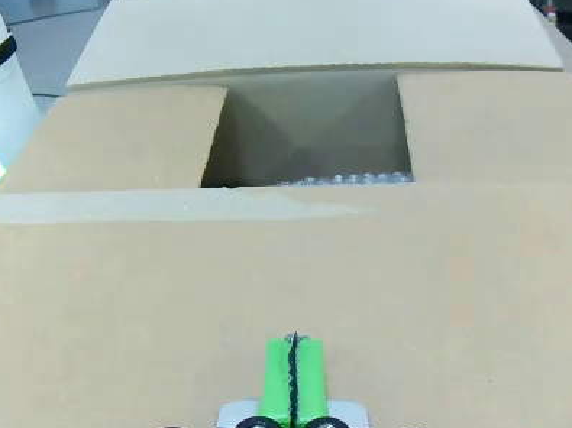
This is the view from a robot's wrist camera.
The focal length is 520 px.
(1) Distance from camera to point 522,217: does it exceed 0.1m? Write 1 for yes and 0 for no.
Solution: 1
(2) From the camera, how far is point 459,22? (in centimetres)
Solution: Roughly 33.6cm.
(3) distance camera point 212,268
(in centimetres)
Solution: About 20.3cm.
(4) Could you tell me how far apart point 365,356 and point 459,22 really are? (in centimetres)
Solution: Just about 26.5cm.
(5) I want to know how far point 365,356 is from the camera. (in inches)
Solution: That's 6.6in.
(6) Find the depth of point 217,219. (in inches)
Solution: It's roughly 8.8in from the lens.
